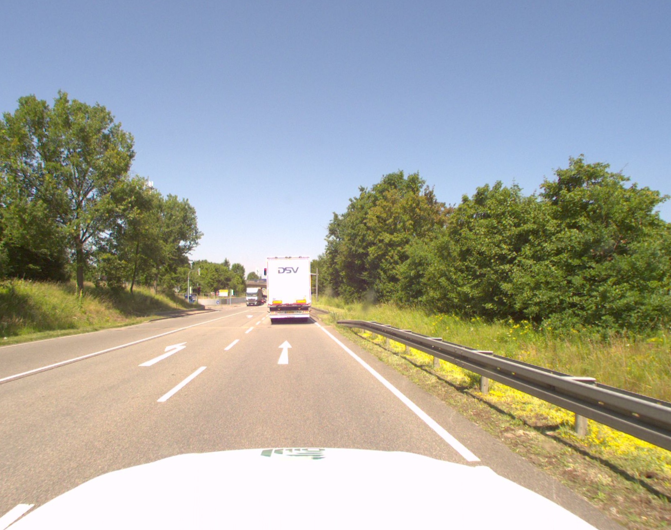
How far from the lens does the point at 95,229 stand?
26.6m

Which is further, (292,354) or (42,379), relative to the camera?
(292,354)

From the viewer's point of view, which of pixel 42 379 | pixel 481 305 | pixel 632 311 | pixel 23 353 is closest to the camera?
pixel 42 379

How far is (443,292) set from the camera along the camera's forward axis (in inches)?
692

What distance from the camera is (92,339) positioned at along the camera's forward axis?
46.1 ft

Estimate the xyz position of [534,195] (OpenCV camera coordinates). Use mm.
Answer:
(6114, -2083, 13517)

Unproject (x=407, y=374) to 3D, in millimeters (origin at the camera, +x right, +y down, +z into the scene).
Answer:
(1355, 2107, 7768)

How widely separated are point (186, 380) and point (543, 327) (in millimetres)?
8378

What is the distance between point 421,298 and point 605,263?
456 inches

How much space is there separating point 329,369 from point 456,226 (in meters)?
10.9

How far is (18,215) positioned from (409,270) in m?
25.8

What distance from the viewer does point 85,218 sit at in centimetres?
2627

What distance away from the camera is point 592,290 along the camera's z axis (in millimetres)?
10069

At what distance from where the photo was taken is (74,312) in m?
22.5

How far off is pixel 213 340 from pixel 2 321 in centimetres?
1135

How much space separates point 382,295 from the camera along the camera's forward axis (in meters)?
29.6

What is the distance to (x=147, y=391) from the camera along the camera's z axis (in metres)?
6.00

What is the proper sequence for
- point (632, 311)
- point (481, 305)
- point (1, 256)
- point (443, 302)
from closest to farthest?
point (632, 311) → point (481, 305) → point (443, 302) → point (1, 256)

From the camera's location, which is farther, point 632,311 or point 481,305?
point 481,305

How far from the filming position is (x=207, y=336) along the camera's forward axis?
51.5 ft

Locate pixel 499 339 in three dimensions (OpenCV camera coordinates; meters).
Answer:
(4.02, 1.87, 10.36)

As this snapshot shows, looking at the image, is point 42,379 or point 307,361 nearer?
point 42,379

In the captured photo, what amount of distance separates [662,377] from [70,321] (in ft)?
84.5
